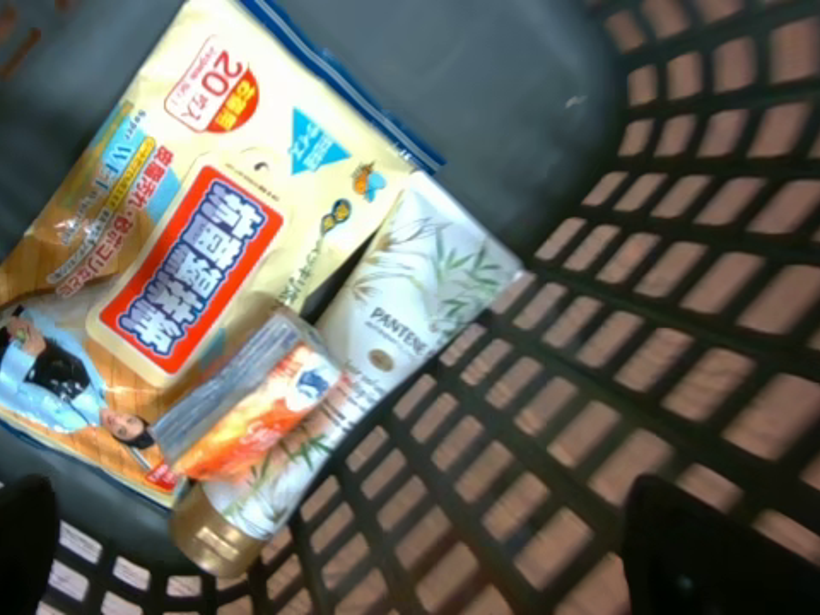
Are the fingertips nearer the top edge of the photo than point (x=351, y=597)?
yes

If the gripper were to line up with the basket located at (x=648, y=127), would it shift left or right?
right

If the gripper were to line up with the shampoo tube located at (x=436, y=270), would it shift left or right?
right

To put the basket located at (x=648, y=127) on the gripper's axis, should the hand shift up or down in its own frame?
up

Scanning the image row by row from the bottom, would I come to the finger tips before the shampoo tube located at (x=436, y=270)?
yes

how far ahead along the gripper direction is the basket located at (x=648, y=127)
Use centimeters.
21cm

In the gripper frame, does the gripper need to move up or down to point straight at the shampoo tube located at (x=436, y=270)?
down

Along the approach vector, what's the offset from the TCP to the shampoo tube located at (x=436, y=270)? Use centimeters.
18cm

